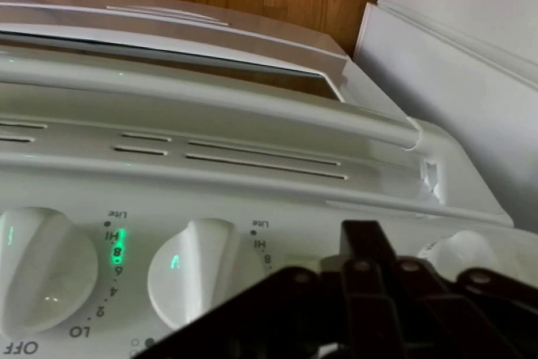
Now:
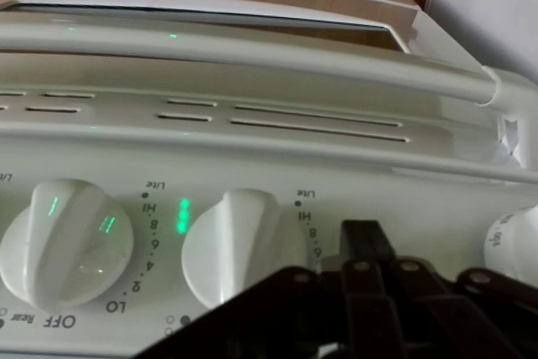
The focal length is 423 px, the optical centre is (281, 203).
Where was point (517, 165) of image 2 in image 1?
[437, 202]
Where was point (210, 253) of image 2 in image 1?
[176, 277]
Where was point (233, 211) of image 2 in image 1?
[199, 238]
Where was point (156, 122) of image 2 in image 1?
[113, 154]
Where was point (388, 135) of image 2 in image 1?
[329, 173]
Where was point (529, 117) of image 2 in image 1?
[445, 161]
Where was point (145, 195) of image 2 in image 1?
[107, 224]
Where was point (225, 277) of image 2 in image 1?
[191, 300]
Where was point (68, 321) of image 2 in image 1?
[30, 347]
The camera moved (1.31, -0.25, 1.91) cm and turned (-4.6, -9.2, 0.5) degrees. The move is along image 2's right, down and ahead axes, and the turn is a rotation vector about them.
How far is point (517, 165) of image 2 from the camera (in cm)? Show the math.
Match in image 1: (437, 202)
Lens distortion: small
With the camera's turn undone = (437, 202) rotated by (4.6, 9.2, -0.5) degrees = (520, 165)
Disparity in x = 520 − 517 = 3 px, too small to triangulate
Estimated depth ≈ 25.2 cm
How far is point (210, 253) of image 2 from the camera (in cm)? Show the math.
Match in image 1: (176, 277)
Lens distortion: small
With the camera's turn undone = (176, 277) rotated by (4.6, 9.2, -0.5) degrees = (247, 241)
Disparity in x = 247 − 210 = 37 px
Pixels from centre = 247 − 281 = -34 px
Depth = (focal length × move right − pixels from centre × move ahead) / disparity = (423 × 1.31 − (-34) × 1.91) / 37 = (554.13 − (-64.94)) / 37 = 619.07 / 37 = 16.7 cm
